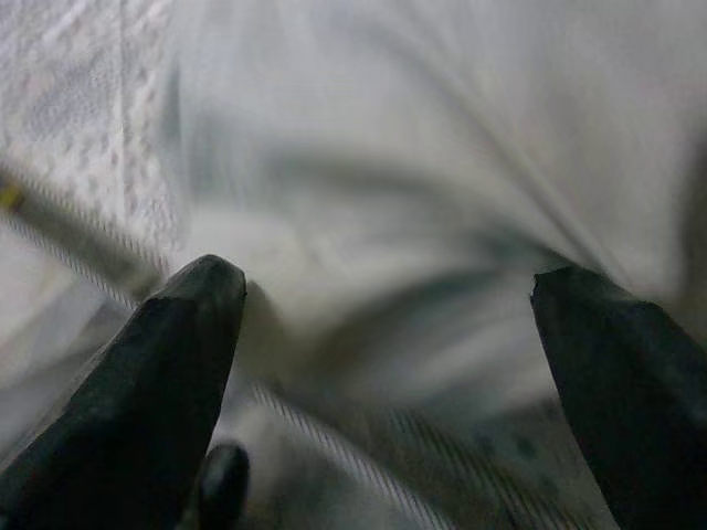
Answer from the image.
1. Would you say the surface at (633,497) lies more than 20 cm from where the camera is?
No.
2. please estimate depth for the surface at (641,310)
7.1 cm.
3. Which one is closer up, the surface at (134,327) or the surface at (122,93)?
The surface at (134,327).
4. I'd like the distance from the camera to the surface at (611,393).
7.2 cm.
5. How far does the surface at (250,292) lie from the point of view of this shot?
13.1 cm.
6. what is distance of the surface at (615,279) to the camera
8.9 cm.
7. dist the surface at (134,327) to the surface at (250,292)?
6.3 cm.
